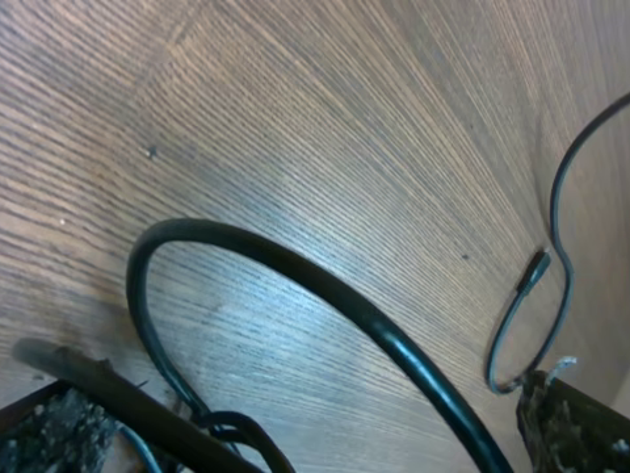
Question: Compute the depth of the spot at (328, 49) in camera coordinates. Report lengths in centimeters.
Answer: About 16.8 centimeters

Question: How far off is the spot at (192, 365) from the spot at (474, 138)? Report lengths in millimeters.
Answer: About 193 millimeters

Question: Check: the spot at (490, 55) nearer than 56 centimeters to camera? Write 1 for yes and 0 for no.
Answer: 1

